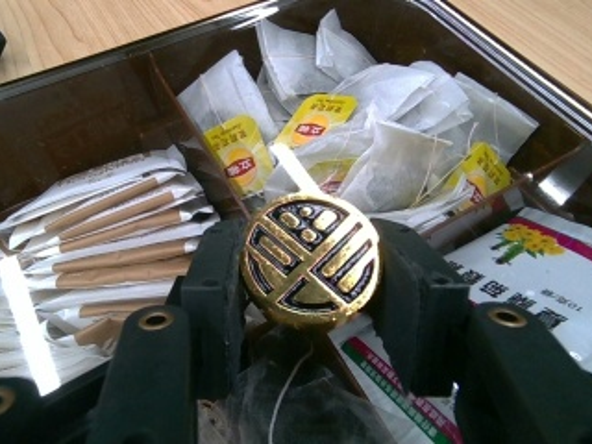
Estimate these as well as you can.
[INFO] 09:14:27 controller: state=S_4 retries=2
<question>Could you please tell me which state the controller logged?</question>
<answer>S_4</answer>
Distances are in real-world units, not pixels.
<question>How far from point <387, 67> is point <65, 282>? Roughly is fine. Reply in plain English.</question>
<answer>The distance from point <65, 282> to point <387, 67> is 148 millimeters.</answer>
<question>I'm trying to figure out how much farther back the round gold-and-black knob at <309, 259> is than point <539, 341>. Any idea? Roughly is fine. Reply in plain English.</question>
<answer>In this image, the round gold-and-black knob at <309, 259> is behind point <539, 341> by roughly 22 millimeters.</answer>
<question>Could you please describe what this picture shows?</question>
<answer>A dark gripper holds a round gold-and-black knob above a brown compartmented tray containing tea bags with yellow tags, a stack of paper packets and some white printed packets.</answer>
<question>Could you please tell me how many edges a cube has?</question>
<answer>Twelve edges</answer>
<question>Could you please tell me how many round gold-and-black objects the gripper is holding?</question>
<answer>The gripper is holding one.</answer>
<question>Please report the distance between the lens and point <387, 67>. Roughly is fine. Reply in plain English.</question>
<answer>Point <387, 67> has a depth from the camera of 172 millimeters.</answer>
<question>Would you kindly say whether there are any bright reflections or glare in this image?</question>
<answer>Yes, there are bright white streaks of glare in the image.</answer>
